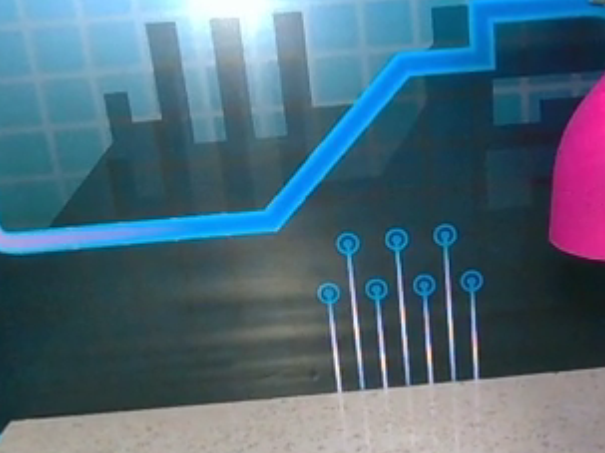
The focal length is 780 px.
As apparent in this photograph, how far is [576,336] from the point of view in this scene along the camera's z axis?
59.9 cm

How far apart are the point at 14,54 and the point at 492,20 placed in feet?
1.08

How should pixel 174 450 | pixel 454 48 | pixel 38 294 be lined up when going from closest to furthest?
1. pixel 454 48
2. pixel 174 450
3. pixel 38 294

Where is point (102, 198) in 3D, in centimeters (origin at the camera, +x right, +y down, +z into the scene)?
(-14.4, -2.0, 59.7)

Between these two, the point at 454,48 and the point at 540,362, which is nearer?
the point at 454,48

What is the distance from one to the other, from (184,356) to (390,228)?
0.19 meters

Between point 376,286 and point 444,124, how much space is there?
0.14 m

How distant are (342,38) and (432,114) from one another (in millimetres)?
83

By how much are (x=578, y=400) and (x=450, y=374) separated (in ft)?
0.34

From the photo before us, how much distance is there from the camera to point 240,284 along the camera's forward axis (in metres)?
0.61

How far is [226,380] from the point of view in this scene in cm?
63.3

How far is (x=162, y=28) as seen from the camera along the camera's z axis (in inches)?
21.82

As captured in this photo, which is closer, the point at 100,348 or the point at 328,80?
the point at 328,80

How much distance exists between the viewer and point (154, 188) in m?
0.59

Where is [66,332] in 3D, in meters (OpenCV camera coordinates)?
(-0.180, 0.083, 0.633)

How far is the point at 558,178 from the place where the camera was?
1.553ft

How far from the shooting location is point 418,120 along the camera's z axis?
0.56 metres

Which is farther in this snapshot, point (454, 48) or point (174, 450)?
point (174, 450)

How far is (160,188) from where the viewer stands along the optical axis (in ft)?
1.94

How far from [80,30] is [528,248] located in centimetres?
35.6

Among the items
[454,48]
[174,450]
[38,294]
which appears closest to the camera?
[454,48]

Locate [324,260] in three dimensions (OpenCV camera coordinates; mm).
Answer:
(18, 26, 596)

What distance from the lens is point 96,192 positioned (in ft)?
1.96
